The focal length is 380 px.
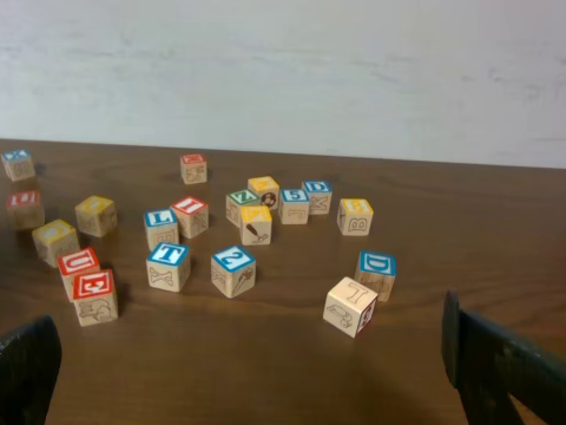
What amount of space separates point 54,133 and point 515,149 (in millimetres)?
742

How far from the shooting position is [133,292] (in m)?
0.33

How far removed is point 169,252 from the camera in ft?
1.09

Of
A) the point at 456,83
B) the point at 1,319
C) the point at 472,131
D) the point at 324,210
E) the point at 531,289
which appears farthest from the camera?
the point at 472,131

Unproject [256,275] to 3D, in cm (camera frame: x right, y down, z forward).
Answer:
(-2.6, 6.0, 36.5)

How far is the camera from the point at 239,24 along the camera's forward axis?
0.53 metres

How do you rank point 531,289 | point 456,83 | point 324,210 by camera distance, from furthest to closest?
point 456,83
point 324,210
point 531,289

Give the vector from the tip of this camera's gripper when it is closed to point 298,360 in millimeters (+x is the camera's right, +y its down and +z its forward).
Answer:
(20, 77, 196)

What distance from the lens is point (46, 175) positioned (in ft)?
1.64

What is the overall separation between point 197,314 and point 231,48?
389 mm

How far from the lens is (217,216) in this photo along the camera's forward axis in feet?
1.46

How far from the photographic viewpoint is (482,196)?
54.9 cm

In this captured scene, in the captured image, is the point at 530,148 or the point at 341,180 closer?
the point at 341,180

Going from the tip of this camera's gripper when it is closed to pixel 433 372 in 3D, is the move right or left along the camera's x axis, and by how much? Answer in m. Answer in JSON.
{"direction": "right", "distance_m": 0.120}

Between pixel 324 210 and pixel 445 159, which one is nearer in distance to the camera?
pixel 324 210

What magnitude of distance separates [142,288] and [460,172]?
49.9 centimetres

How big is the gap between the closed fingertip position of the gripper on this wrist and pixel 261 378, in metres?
0.20

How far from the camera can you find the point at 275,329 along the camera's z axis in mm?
313

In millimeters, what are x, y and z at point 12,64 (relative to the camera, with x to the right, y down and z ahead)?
(-404, -221, 531)

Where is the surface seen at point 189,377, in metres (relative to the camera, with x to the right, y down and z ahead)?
(-0.067, 0.118, 0.268)

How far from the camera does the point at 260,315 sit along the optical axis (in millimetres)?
324

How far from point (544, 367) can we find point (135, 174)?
1.711ft

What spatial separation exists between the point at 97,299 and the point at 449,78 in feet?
1.81

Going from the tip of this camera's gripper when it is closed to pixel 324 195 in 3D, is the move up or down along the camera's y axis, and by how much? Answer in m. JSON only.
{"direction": "up", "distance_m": 0.054}

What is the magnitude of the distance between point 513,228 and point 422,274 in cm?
17.1

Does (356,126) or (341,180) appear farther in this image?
(356,126)

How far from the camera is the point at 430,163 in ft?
2.08
